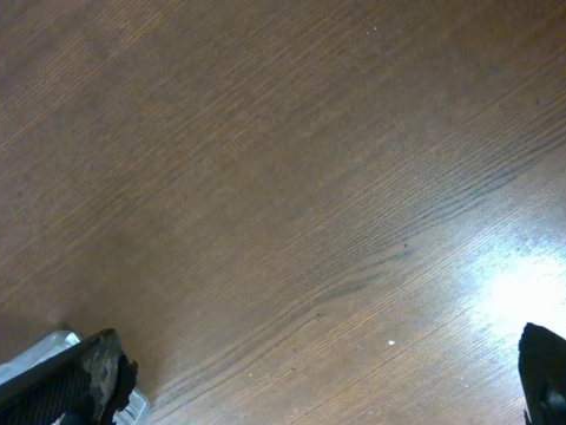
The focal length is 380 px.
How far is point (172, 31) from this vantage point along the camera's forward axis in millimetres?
308

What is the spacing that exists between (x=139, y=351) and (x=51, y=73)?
24.6 cm

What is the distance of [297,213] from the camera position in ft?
1.072

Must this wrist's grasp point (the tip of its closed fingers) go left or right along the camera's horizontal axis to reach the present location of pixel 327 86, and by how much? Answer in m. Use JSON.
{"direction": "right", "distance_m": 0.031}

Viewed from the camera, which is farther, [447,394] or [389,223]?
[447,394]

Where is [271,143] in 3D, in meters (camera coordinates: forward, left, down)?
(0.319, 0.009, -0.057)

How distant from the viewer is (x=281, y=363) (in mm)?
349

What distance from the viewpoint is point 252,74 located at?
31.1cm

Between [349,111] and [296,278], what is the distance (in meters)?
0.149

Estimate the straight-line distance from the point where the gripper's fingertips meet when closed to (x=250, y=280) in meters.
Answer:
0.246

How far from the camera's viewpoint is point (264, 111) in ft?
1.034

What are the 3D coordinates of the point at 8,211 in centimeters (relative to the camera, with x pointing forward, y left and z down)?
(33.6, 23.1, -0.1)

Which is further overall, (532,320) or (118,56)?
(532,320)

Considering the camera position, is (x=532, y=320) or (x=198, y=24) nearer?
(x=198, y=24)

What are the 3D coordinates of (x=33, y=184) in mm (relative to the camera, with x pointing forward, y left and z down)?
(331, 208, -23)

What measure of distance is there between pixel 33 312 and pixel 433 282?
13.95 inches

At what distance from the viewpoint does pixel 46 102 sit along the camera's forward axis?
0.321 meters

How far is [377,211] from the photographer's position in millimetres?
324

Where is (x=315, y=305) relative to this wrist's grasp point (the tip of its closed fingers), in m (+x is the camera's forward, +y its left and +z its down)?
(0.244, -0.024, 0.048)

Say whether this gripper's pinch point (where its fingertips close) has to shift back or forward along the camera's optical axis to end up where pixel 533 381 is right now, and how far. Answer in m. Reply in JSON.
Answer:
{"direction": "back", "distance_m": 0.017}

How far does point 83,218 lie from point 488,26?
37.3 cm

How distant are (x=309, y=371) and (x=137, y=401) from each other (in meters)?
0.159

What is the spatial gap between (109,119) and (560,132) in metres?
0.378

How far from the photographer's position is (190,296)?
0.342m

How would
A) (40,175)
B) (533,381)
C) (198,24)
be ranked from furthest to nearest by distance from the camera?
(40,175)
(198,24)
(533,381)

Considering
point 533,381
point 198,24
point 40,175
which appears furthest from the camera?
point 40,175

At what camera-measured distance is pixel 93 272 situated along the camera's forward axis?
0.341 m
